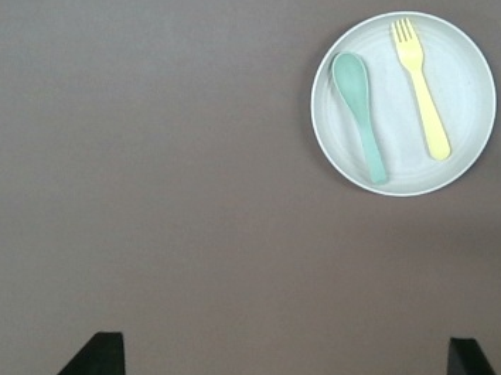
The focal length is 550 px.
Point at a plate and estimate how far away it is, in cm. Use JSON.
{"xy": [396, 130], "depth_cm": 61.9}
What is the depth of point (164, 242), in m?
0.645
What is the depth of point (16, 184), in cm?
64.0
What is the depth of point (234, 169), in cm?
63.1
